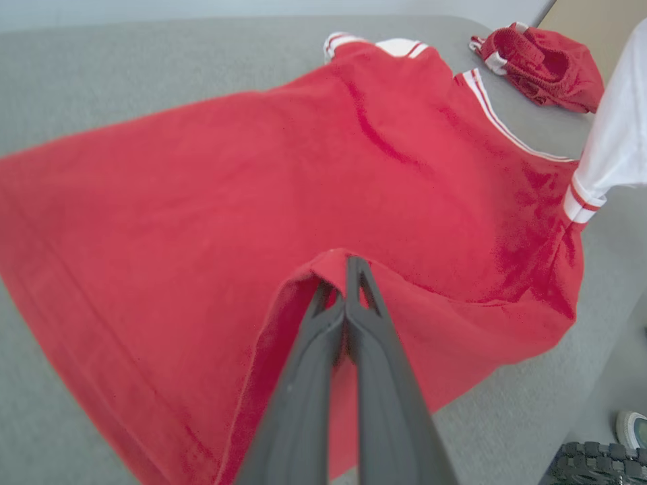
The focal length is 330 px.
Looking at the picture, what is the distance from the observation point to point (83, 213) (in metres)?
0.162

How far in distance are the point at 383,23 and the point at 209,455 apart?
457mm

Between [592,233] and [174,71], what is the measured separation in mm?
396

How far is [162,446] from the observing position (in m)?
0.128

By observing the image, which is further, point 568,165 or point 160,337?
point 568,165

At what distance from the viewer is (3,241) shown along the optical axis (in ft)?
0.483

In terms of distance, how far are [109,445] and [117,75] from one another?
0.222m

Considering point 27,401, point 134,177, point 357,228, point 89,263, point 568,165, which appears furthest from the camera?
point 568,165

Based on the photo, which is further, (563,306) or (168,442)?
(563,306)

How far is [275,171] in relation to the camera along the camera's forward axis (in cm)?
20.8

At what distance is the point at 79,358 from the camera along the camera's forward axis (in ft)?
0.441

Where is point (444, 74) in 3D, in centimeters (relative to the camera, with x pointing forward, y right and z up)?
(32.4, 12.2, 16.9)

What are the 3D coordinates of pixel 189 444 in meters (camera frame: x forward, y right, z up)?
(0.130, -0.055, -0.082)

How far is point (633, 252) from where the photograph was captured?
32.5 centimetres

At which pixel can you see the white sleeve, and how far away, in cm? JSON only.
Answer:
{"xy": [629, 121], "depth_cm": 18.7}

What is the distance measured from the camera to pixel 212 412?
138 millimetres

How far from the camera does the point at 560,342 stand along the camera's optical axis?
22.8 centimetres

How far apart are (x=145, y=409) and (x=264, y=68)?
25.2 centimetres
